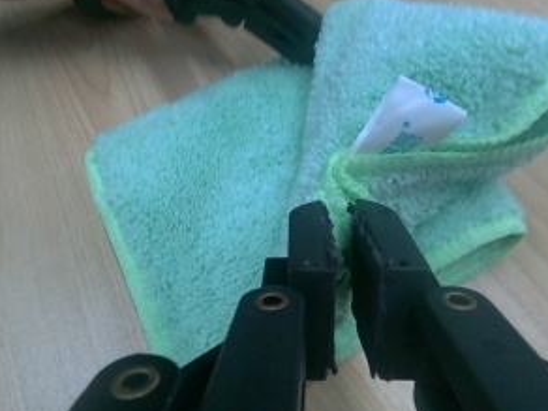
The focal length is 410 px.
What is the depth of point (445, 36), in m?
0.105
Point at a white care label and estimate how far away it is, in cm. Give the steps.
Pixel: (408, 119)
Endpoints: (376, 110), (430, 144)
Apparent size = √((430 - 376)² + (144 - 110)²) = 64 px
Real size ≈ 1.6 cm
Depth = focal length × real size / apparent size = 410 × 1.6 / 64 = 10.2 cm
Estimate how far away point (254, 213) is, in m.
0.152
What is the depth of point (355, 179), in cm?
10.9
